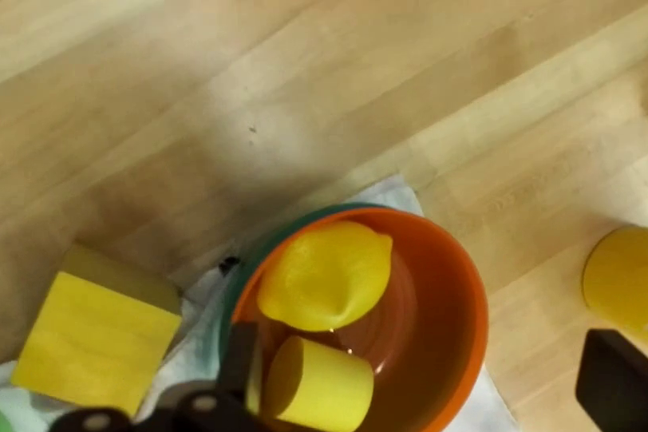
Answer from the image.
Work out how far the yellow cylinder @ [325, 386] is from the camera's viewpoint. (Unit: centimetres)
26.0 cm.

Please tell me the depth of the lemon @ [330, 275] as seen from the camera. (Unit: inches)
9.6 in.

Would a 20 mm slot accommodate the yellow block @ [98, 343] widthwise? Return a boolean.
False

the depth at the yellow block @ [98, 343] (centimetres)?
23.5 cm.

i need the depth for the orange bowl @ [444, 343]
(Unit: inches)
11.7 in.

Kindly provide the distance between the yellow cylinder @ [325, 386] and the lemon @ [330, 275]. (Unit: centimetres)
5.2 cm.

